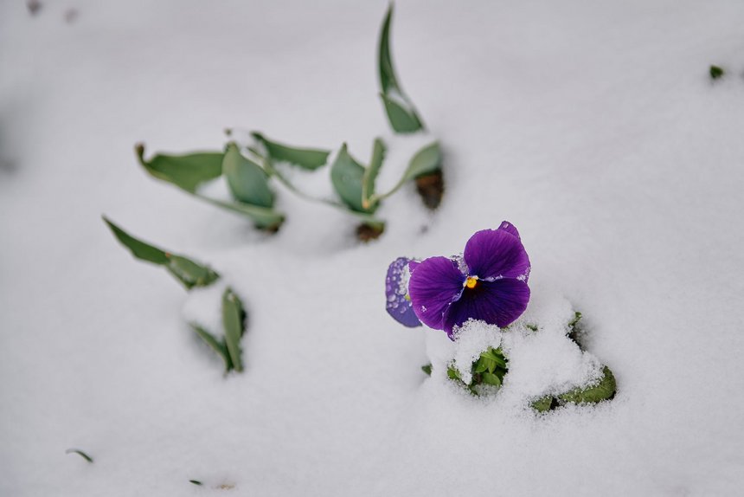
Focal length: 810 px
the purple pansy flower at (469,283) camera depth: 32.0 centimeters
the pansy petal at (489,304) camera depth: 32.9 centimeters
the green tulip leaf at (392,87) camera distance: 42.4 centimeters
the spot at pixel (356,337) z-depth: 41.6 centimeters
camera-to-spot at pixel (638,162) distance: 40.6 centimeters
